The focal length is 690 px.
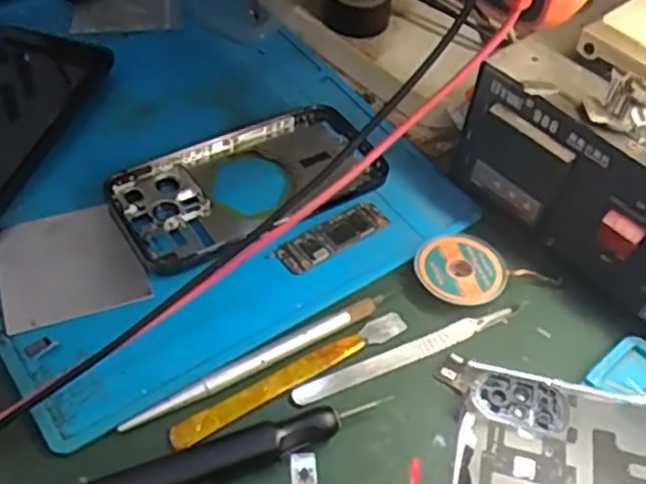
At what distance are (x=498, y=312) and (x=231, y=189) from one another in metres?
0.151

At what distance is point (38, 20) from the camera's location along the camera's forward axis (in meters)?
0.447

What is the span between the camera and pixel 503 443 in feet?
0.946

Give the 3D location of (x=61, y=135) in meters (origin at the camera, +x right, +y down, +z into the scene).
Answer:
(-0.142, -0.058, 0.376)

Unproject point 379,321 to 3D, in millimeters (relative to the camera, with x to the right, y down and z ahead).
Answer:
(27, 38, 329)

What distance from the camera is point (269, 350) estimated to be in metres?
0.308

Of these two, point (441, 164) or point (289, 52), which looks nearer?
point (441, 164)

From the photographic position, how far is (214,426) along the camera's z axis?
0.943 ft

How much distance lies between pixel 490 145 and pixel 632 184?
72 millimetres

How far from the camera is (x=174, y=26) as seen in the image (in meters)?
0.446

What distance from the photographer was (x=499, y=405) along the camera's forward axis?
0.986ft

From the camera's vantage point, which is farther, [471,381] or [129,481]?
[471,381]

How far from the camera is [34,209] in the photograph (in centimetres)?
35.2

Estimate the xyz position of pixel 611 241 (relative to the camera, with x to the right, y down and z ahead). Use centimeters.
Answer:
(13.3, 0.0, 31.7)

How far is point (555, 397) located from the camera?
30.5cm

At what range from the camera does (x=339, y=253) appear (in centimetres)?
35.0

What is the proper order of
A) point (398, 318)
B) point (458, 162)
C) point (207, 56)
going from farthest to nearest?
point (207, 56) → point (458, 162) → point (398, 318)

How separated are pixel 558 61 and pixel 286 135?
0.154m

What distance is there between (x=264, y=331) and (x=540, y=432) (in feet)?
0.424

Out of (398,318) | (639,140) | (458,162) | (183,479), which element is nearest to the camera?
(183,479)

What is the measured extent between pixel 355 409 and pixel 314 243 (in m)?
0.092

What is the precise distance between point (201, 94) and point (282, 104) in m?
0.050

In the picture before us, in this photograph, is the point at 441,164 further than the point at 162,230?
Yes
